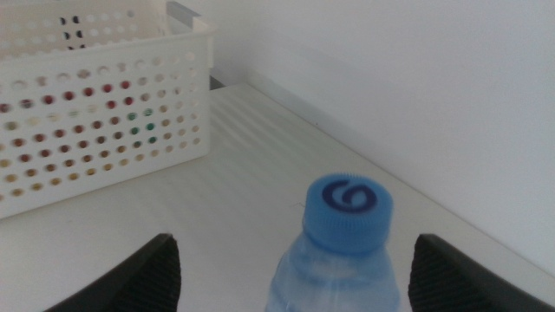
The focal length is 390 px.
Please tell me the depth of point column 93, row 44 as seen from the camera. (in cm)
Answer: 47.6 centimetres
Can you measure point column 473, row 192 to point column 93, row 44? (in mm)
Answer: 449 millimetres
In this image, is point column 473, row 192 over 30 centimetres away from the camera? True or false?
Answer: true
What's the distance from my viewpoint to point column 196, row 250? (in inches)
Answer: 12.7 inches
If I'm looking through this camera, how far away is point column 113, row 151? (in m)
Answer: 0.371 metres
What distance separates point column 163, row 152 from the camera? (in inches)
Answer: 16.1 inches
